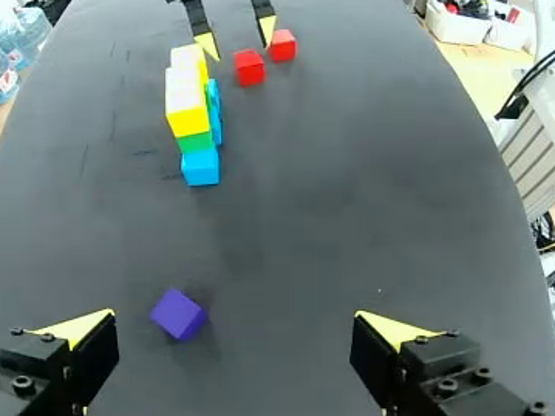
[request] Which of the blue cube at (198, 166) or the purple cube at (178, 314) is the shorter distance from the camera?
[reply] It's the purple cube.
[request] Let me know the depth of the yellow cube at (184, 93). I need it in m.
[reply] Around 0.260 m.
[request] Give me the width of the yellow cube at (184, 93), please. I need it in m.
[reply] Around 0.033 m, I'd say.
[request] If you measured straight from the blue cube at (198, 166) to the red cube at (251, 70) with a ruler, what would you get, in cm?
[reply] Somewhere around 14.5 cm.
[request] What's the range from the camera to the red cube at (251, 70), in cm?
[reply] Approximately 36.0 cm.
